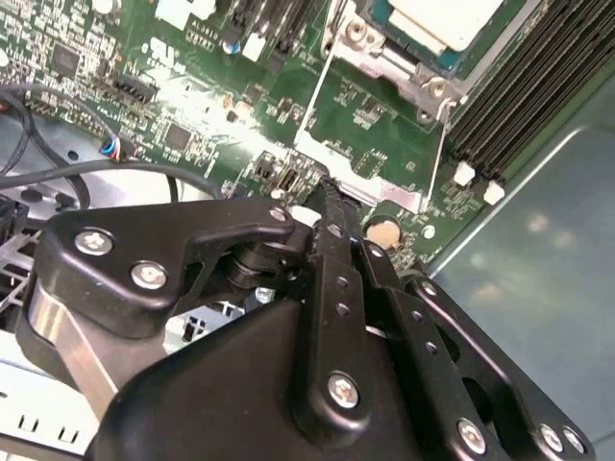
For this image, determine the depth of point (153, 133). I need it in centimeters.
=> approximately 19 centimeters
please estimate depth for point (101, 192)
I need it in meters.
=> approximately 0.23 meters
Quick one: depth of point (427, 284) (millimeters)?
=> approximately 121 millimeters
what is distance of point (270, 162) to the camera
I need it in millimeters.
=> approximately 201 millimeters
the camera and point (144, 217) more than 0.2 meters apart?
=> nope
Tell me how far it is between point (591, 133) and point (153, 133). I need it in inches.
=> approximately 8 inches
